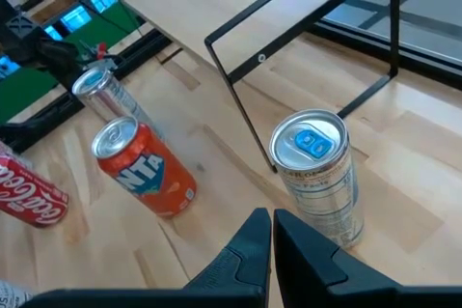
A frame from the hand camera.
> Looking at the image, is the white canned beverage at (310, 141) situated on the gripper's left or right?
right
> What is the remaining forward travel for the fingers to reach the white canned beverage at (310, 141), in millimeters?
102
